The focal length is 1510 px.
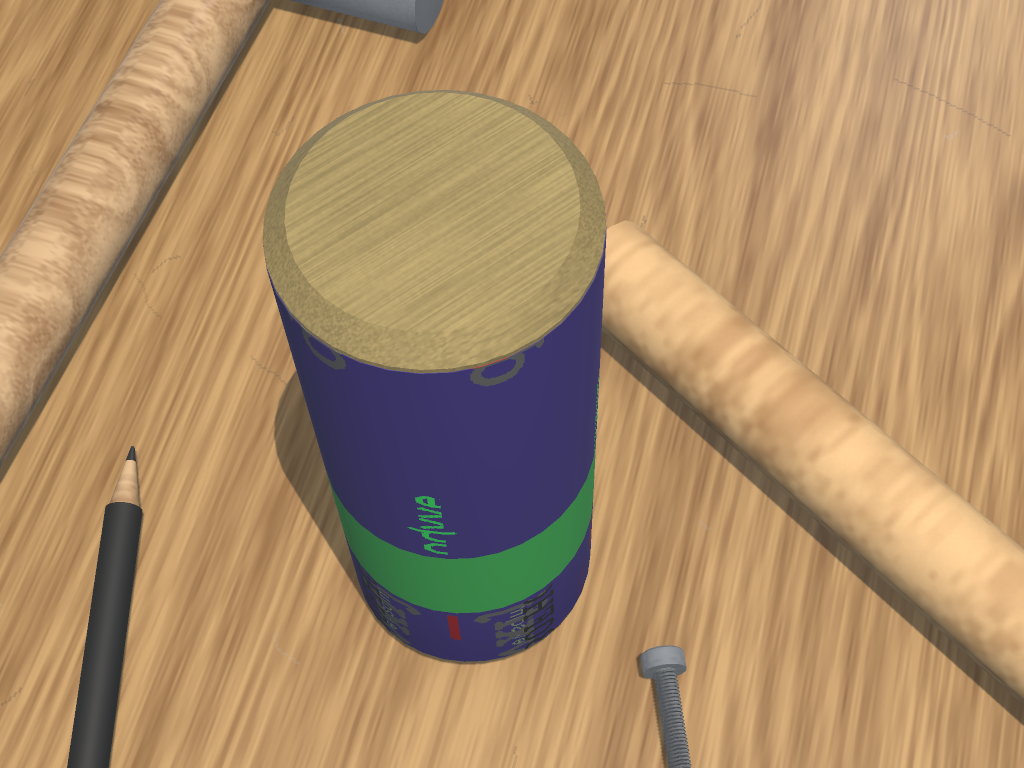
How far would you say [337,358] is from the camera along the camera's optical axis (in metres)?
0.224

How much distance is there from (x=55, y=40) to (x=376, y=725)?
22.3 centimetres

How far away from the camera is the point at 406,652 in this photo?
33.4 cm

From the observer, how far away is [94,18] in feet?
1.416

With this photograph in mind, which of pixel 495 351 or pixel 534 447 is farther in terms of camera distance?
pixel 534 447

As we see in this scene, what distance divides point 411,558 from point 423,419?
5.7 cm

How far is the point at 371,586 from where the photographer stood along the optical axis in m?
0.314

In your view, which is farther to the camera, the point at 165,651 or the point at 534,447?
the point at 165,651

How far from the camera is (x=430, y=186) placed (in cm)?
23.1

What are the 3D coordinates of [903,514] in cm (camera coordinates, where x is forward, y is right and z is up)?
(32.1, 8.3, -2.8)

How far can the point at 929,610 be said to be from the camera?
1.053 ft

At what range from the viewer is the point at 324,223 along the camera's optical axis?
22.8 centimetres

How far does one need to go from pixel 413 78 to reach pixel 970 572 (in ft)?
0.665

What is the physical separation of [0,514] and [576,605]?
0.448ft

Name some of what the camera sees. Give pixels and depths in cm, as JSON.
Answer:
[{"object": "can", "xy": [449, 358], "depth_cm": 21.9}]

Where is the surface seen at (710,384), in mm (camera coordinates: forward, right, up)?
(342, 45, 0)

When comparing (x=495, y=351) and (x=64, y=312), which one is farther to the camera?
(x=64, y=312)

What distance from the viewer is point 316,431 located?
0.873 ft
